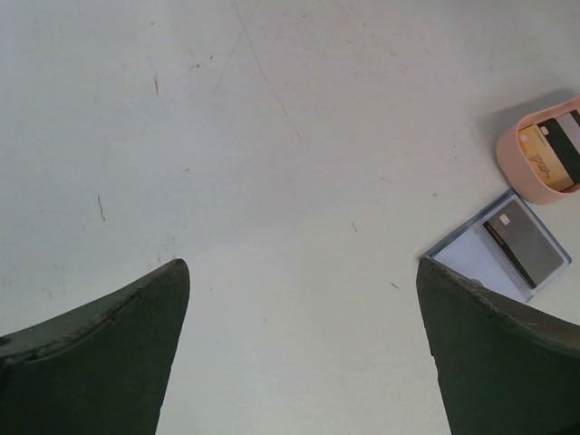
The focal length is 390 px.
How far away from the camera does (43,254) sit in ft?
1.110

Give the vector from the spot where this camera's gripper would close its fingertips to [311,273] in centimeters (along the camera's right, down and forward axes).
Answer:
(1.6, 3.5, 22.4)

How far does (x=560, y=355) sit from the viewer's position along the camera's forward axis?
6.3cm

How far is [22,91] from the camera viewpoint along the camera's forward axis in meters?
0.380

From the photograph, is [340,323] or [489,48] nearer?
[340,323]

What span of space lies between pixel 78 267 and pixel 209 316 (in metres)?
0.119

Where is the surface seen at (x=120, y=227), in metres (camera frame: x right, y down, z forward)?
(-0.152, 0.009, 0.356)

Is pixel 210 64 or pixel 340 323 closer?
pixel 340 323

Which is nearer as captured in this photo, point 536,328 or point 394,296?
point 536,328

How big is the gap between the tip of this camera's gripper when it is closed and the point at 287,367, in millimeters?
225

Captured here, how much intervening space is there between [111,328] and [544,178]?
495 millimetres

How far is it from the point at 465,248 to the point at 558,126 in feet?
0.747

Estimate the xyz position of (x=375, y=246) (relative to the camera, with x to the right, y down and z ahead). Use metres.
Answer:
(0.087, 0.030, 0.392)

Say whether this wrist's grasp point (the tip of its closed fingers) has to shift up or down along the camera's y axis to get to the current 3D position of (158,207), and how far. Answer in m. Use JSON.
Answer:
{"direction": "up", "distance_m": 0.027}

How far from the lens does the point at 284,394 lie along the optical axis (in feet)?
1.103

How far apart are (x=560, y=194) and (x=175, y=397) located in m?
0.429

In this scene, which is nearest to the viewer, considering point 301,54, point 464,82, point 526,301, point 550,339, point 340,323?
point 550,339

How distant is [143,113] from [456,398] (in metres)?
0.377

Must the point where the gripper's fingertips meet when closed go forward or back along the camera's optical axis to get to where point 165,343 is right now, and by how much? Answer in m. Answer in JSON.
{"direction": "back", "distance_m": 0.026}

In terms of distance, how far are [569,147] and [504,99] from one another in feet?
0.325

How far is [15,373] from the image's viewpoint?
62 millimetres

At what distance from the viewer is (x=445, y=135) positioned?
44.9 centimetres

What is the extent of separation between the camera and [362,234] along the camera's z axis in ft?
1.292

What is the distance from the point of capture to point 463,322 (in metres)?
0.103

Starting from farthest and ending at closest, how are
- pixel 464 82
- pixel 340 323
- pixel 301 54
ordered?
pixel 464 82 > pixel 301 54 > pixel 340 323

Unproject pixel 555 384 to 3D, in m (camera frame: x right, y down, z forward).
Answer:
(0.046, 0.029, 0.065)

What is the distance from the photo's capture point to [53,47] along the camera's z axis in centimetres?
39.9
